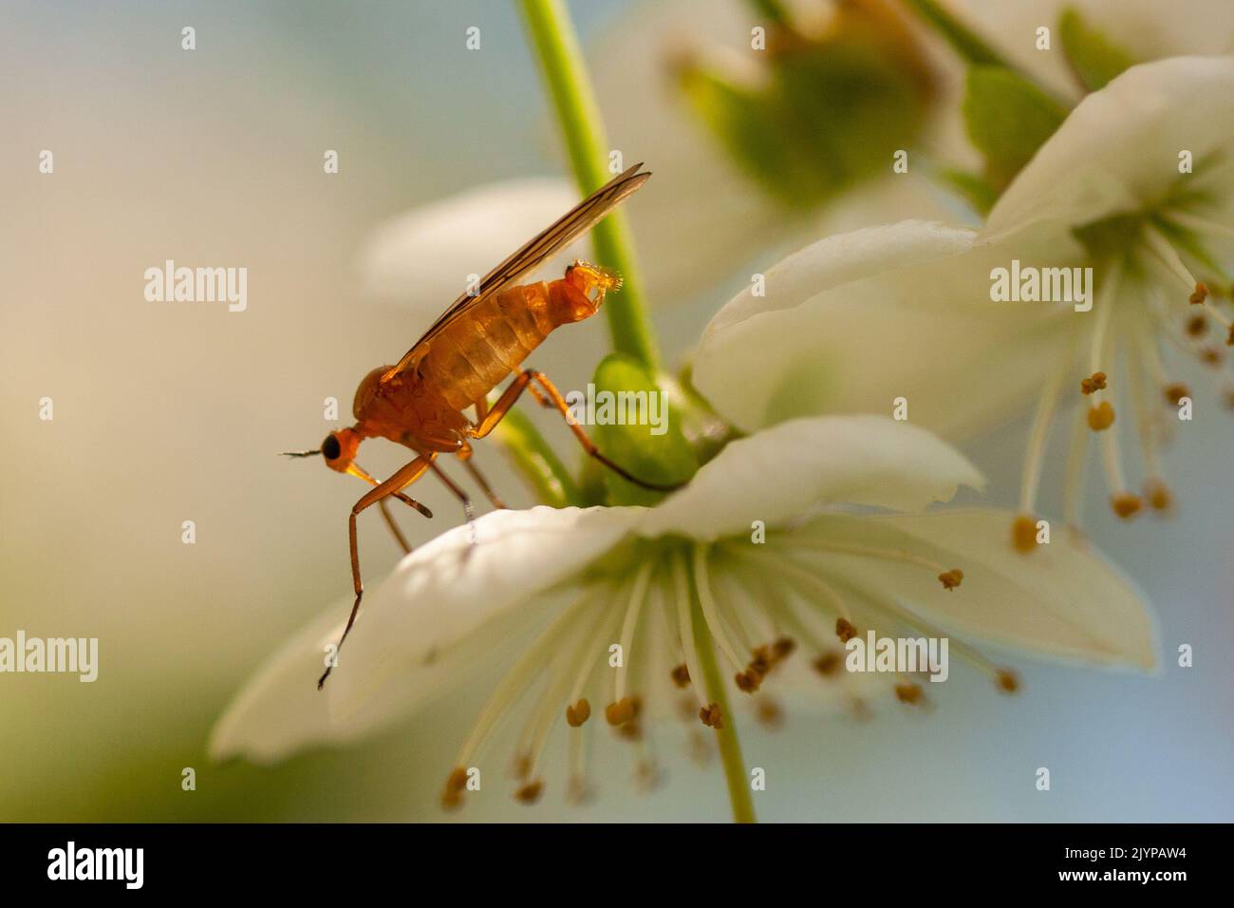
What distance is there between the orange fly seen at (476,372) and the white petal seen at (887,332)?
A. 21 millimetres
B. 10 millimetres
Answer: B.
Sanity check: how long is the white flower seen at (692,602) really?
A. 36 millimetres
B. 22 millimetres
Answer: B.
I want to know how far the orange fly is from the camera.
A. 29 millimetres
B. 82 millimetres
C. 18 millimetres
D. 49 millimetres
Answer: D.
